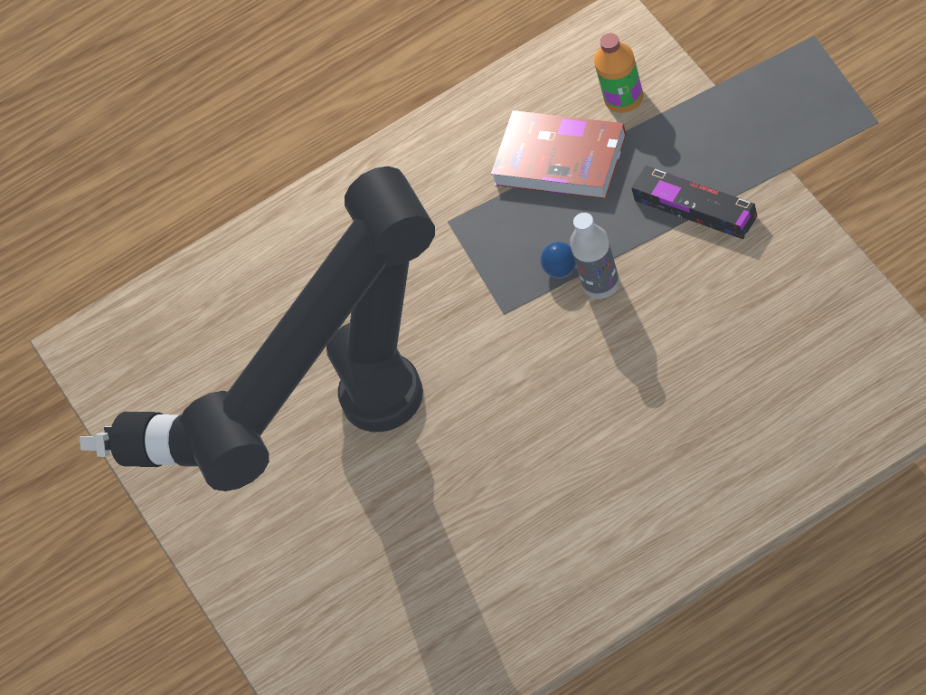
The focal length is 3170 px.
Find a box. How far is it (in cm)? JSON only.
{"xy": [694, 202], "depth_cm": 490.9}
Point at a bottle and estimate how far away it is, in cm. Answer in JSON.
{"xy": [618, 75], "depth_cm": 500.2}
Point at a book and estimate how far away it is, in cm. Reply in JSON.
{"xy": [559, 154], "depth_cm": 501.8}
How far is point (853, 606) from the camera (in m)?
5.31
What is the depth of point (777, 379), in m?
4.74
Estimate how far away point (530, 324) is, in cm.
488.9
